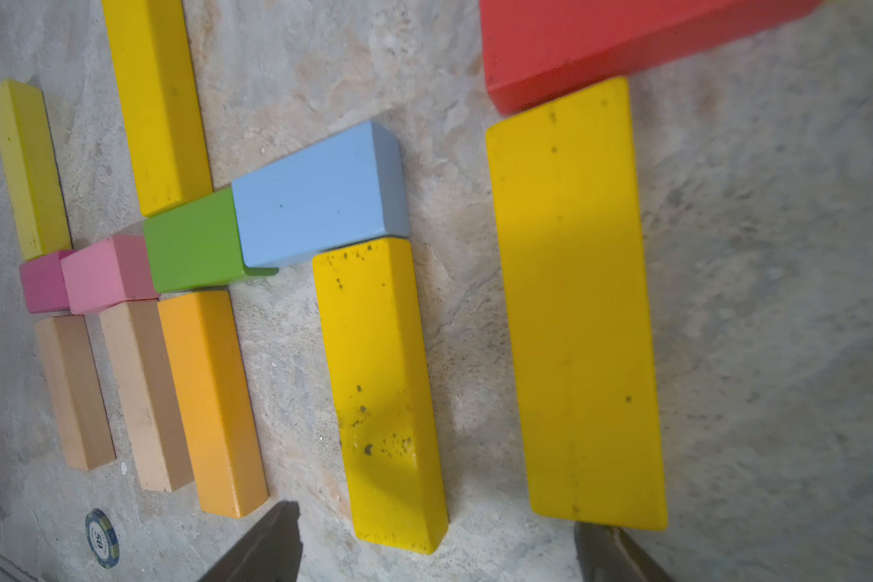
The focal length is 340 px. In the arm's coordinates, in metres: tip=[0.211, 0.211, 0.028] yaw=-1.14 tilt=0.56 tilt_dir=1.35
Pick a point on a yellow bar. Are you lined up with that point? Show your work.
Yellow bar: at (382, 393)
Going straight down, the gripper lands at: (462, 479)
Error right in the picture ≈ -0.020 m
Error up in the picture ≈ 0.028 m
Picture right, in the arm's axes = (cos(yaw), sin(yaw)) = (cos(-1.14), sin(-1.14)) = (0.418, -0.909)
Picture up, in the arm's axes = (-sin(yaw), cos(yaw)) = (0.909, 0.418)
Move = error right × picture right + error up × picture up = -0.020 × (0.418, -0.909) + 0.028 × (0.909, 0.418) = (0.017, 0.030) m
Goal = tip + move = (0.211, 0.211) + (0.017, 0.030) = (0.228, 0.241) m
Distance to move = √(0.017² + 0.030²) = 0.034 m
Lined up (within 0.02 m)? 0.034 ≥ 0.02, so no
